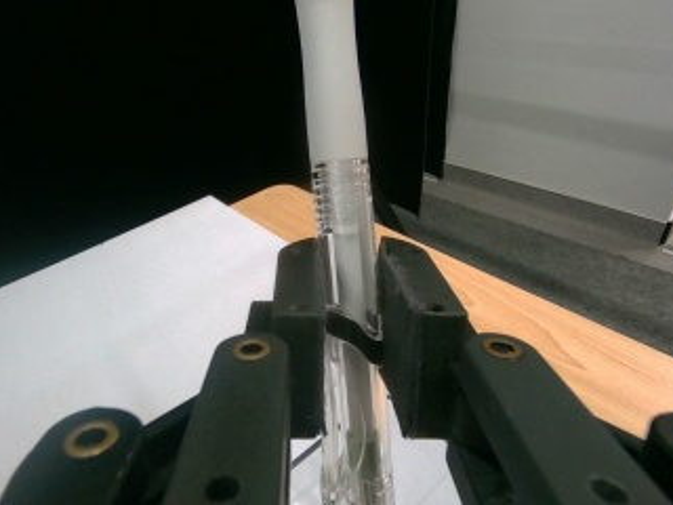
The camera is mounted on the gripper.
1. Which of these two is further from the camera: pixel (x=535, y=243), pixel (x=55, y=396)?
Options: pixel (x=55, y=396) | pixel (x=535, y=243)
pixel (x=535, y=243)
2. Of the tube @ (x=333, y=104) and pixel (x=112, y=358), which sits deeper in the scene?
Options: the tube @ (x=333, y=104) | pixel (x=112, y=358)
pixel (x=112, y=358)
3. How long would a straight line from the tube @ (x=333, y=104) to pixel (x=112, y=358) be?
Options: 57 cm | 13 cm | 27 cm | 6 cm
27 cm
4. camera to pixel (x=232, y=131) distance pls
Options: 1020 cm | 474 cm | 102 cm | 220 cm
102 cm
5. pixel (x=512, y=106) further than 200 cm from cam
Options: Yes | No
No
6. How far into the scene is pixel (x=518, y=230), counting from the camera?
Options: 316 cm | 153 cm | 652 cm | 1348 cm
153 cm
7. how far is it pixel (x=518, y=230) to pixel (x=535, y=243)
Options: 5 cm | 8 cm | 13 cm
8 cm
